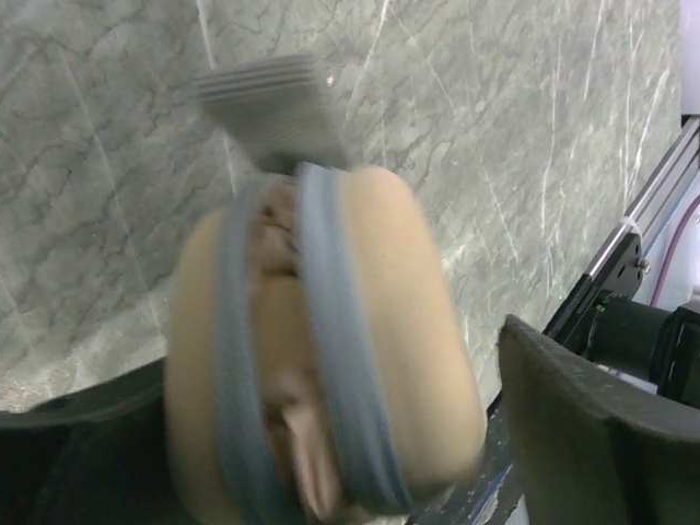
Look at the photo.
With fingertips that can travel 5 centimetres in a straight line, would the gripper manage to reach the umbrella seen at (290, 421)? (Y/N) N.
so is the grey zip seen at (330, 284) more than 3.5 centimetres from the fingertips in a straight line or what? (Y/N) Y.
